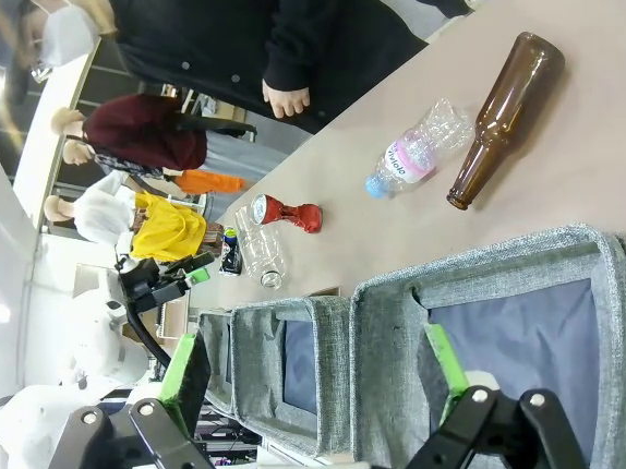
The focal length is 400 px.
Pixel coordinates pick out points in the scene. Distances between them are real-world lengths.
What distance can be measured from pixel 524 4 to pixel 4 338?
4679 mm

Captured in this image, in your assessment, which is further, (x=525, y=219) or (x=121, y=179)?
(x=121, y=179)

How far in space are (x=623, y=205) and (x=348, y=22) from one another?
1.891 feet

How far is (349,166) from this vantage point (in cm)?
65.2

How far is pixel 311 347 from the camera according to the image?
0.661 m

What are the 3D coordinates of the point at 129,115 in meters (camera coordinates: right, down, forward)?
(-0.908, -0.593, 1.766)

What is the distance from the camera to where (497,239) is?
0.377m

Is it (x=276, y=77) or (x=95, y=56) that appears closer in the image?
(x=276, y=77)

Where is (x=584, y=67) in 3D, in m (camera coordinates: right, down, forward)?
(0.262, -0.160, 0.295)

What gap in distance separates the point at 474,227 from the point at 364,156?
0.258 metres

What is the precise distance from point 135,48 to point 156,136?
4.330ft

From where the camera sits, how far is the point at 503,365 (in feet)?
1.113

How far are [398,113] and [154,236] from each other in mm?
2131

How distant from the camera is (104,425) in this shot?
8.6 centimetres

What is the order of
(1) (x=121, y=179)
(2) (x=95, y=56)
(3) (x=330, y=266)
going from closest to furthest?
(3) (x=330, y=266), (1) (x=121, y=179), (2) (x=95, y=56)

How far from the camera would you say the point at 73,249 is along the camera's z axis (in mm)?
4880

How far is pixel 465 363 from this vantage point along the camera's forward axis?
0.380m

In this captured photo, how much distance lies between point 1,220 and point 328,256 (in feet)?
13.812

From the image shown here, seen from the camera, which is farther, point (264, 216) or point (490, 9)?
point (264, 216)

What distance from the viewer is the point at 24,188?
4264mm

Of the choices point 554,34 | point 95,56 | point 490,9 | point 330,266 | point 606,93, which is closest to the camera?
point 606,93

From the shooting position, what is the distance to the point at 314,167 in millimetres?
763

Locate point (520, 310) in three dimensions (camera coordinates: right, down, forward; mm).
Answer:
(195, 71, 333)
